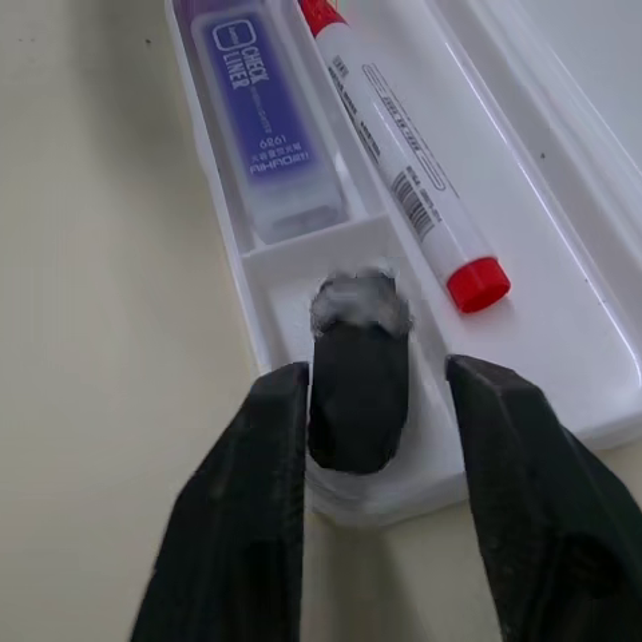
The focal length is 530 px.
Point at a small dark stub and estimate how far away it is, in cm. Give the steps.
Pixel: (361, 363)
Edges: (359, 475), (362, 270)
Apparent size = sqrt((362 - 359)^2 + (475 - 270)^2) = 205 px
True size: about 4.0 cm
Distance = focal length * true size / apparent size = 530 * 4.0 / 205 = 10.3 cm
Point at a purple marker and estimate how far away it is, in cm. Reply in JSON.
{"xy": [258, 113], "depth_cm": 14.4}
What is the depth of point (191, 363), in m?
0.13
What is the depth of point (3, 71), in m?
0.18
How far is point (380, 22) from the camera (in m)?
0.18
